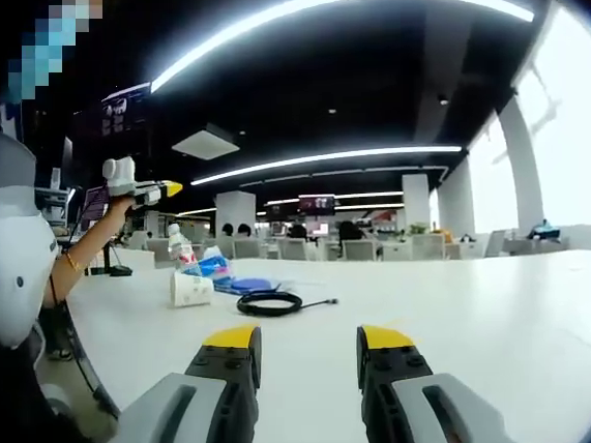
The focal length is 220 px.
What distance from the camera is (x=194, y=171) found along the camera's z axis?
4.875m

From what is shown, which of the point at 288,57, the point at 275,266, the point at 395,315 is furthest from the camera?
the point at 288,57

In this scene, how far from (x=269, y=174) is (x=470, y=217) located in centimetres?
458.3

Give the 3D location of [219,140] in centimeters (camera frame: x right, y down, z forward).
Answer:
(-129.5, -139.5, 344.3)

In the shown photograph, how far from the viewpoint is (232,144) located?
3.650 metres

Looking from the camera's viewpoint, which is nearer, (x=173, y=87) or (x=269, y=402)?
(x=269, y=402)

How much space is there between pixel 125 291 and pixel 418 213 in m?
5.541

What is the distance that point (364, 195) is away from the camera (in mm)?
5230

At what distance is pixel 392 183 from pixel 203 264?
5401 mm

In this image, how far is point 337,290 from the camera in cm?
55.3

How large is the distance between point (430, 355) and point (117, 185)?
1.865 ft

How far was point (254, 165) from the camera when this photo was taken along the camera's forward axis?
4679mm

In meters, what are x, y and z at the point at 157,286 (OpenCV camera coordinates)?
(-0.409, 0.185, 0.539)

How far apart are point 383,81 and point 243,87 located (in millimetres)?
1907

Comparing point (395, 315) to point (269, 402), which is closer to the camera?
point (269, 402)

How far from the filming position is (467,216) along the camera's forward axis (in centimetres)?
344.8

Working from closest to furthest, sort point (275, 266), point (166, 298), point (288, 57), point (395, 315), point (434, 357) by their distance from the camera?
point (434, 357) → point (395, 315) → point (166, 298) → point (275, 266) → point (288, 57)

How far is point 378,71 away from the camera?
223.5cm

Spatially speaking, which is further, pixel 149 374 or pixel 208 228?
pixel 208 228

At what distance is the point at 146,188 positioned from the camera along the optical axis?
1.279ft

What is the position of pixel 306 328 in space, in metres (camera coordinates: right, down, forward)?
(0.017, 0.164, 0.310)

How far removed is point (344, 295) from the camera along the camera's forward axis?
499 millimetres

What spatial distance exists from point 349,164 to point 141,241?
449.2 centimetres
